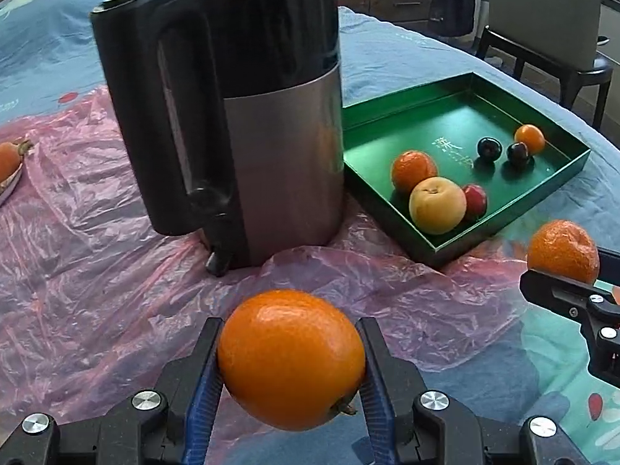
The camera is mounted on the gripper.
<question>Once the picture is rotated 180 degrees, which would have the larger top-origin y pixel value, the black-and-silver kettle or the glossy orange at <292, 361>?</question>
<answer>the black-and-silver kettle</answer>
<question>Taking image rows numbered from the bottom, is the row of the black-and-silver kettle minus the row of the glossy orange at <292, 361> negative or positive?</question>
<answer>positive</answer>
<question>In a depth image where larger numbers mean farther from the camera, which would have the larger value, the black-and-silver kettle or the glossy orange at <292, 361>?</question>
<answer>the black-and-silver kettle</answer>
